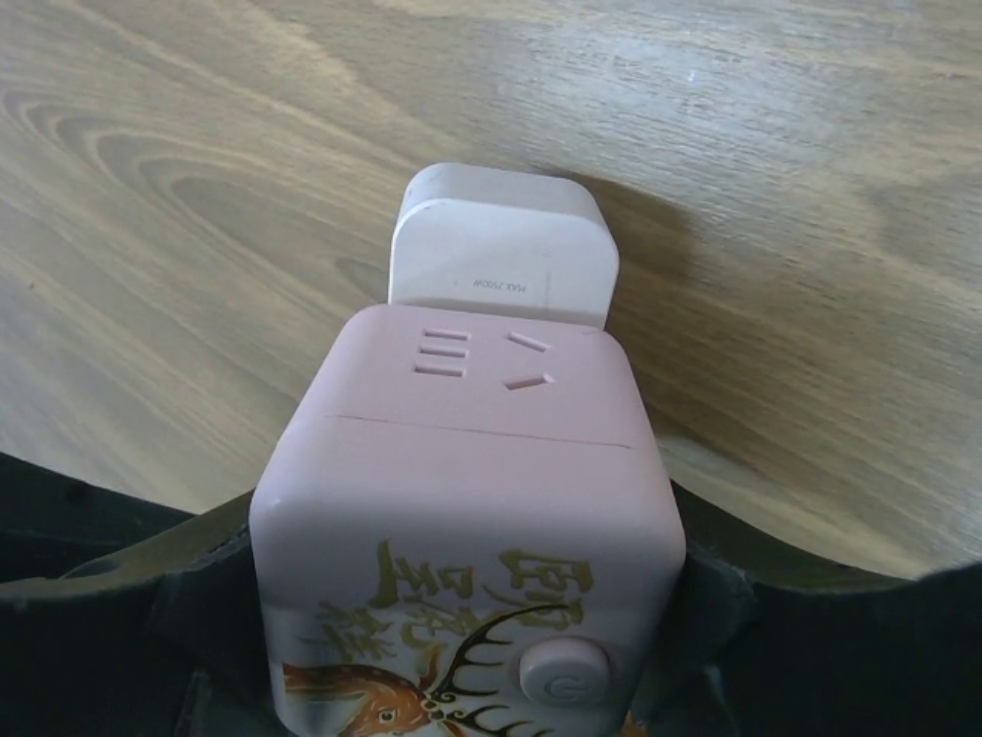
Turn the image upside down: which of the white charger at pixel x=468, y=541 or the white plug block at pixel x=493, y=241 would now appear lower?

The white plug block

In a coordinate system for this image where y increases upward, would the white charger get a lower y value than the white plug block at pixel x=493, y=241?

Yes

